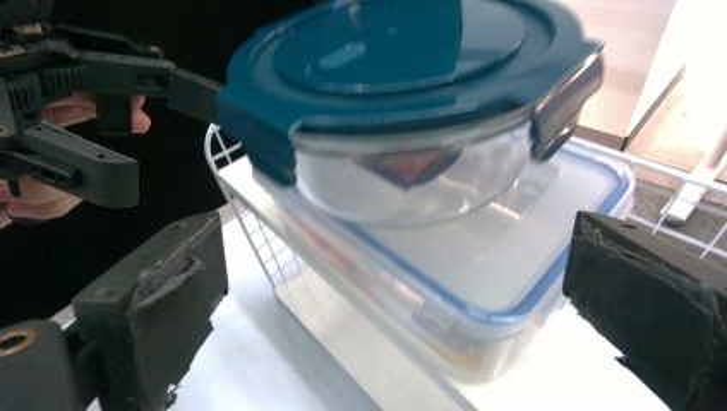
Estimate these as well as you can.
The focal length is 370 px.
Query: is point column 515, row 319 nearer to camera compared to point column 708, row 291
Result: No.
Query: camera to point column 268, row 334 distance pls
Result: 447 millimeters.
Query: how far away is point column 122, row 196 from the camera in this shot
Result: 139 millimeters.
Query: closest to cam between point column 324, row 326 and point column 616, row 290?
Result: Point column 616, row 290.
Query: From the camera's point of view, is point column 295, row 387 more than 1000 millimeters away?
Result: No.
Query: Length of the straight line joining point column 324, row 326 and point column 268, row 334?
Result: 74 millimeters.
